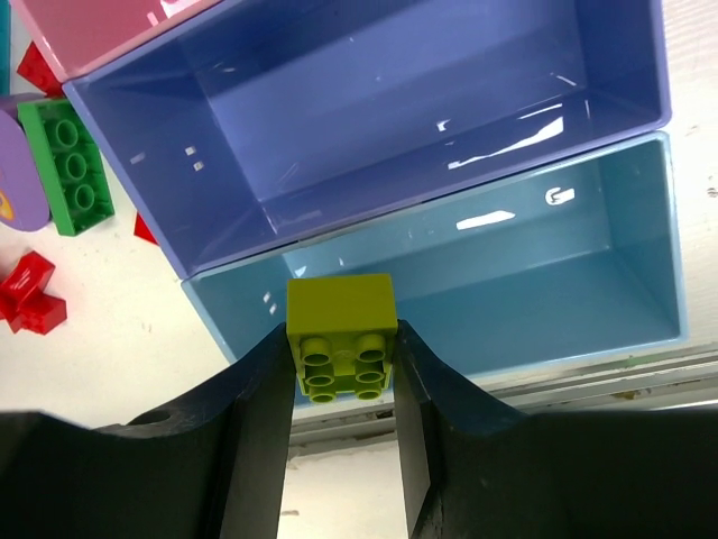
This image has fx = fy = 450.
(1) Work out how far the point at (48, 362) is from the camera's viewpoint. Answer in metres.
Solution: 0.317
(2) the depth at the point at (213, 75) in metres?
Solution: 0.201
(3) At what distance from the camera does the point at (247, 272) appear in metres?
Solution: 0.202
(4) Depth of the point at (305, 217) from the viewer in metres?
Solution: 0.202
